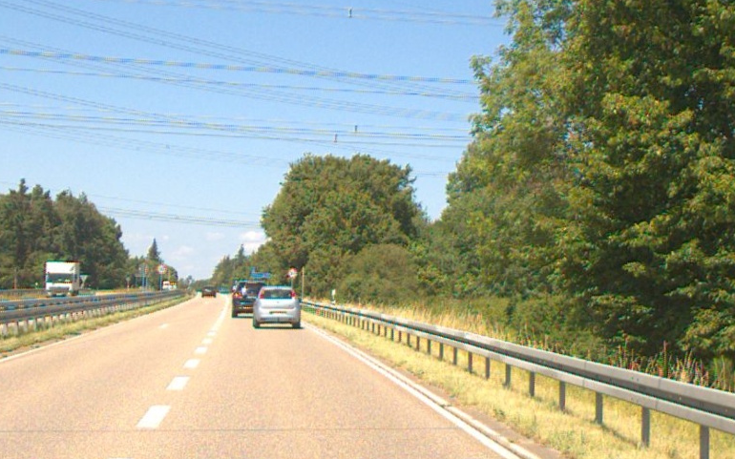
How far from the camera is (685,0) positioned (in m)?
25.4

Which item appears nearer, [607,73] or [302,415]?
[302,415]

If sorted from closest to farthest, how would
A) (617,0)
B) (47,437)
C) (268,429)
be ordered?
(47,437)
(268,429)
(617,0)

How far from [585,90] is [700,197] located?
7079mm

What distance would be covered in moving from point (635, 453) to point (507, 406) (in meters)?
4.64

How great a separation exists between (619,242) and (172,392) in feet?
34.1

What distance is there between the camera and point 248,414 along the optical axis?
18142mm

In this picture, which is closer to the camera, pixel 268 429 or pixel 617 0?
pixel 268 429

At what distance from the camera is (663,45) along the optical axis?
26144 millimetres

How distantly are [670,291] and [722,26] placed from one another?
468cm

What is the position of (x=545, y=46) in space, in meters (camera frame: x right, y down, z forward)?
(4.12, -4.05, 36.12)

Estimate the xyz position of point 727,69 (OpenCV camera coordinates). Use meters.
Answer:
(5.72, -2.42, 24.86)

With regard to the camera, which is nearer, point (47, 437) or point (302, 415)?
point (47, 437)

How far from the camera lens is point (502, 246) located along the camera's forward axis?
37423 millimetres

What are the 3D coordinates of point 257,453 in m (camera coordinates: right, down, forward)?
(-1.00, 1.95, 13.95)

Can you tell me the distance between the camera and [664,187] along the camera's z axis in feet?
88.1

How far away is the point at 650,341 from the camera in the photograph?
27.6 metres

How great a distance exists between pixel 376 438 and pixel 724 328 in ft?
34.7

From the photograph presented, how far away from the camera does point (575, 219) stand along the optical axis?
33.3 meters

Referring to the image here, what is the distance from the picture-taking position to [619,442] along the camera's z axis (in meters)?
15.2

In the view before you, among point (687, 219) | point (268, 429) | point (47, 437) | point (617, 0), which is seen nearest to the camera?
point (47, 437)

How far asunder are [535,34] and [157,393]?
665 inches

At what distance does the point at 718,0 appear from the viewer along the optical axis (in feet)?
84.9
